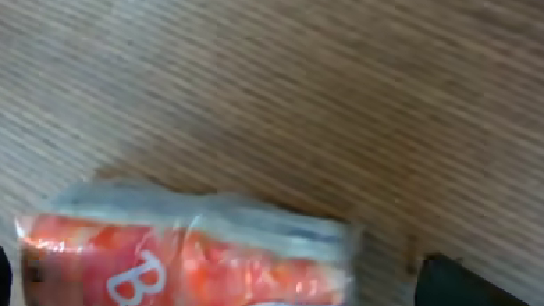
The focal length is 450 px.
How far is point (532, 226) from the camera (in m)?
0.095
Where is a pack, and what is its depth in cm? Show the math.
Position in the image: (191, 278)
Endpoints: (21, 269), (351, 269)
Span in the image = 351 - 21 = 330 px
Physical span ~ 6.7 cm
Distance = focal length * physical span / span in the image = 450 * 6.7 / 330 = 9.1 cm
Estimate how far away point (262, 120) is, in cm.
10.9
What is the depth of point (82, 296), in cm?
9.1
